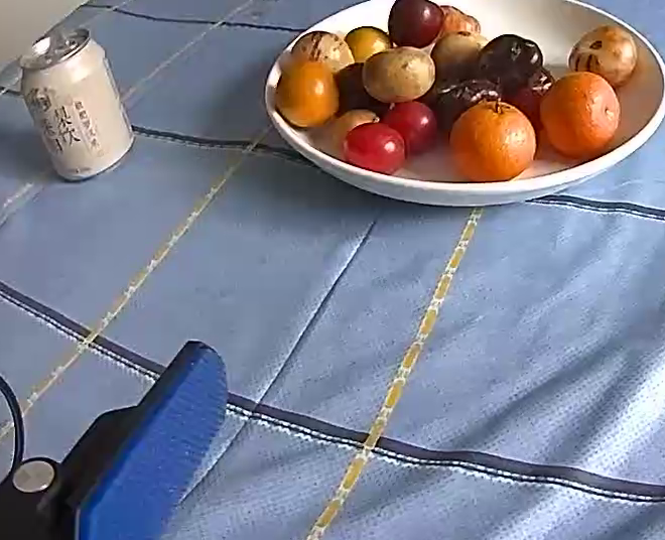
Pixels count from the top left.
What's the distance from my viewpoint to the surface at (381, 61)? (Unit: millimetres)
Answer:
326
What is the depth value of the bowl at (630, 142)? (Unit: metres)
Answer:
0.288
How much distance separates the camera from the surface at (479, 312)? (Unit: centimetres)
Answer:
28.2
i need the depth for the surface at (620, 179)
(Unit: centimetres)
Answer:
32.3
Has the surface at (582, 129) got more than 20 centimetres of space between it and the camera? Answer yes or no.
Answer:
yes
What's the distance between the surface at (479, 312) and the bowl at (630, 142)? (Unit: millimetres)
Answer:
120
